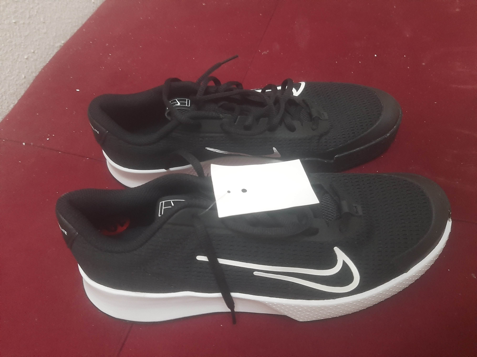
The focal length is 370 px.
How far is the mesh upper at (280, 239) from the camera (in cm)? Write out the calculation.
Opposite edges: (61, 230), (444, 230)
Real size across the line of sight ≈ 28.7 cm
Size in the image = 444 − 61 = 383 px
Depth = focal length × real size ÷ size in the image = 370 × 28.7 ÷ 383 = 27.7 cm
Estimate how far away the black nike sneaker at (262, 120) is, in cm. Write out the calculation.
Opposite edges: (91, 126), (399, 105)
Real size across the line of sight ≈ 29.8 cm
Size in the image = √((399 − 91)² + (126 − 105)²) = 309 px
Depth = focal length × real size ÷ size in the image = 370 × 29.8 ÷ 309 = 35.7 cm
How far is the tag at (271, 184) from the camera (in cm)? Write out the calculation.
Opposite edges: (214, 192), (308, 179)
Real size across the line of sight ≈ 6.7 cm
Size in the image = √((308 − 214)² + (192 − 179)²) = 95 px
Depth = focal length × real size ÷ size in the image = 370 × 6.7 ÷ 95 = 26.1 cm
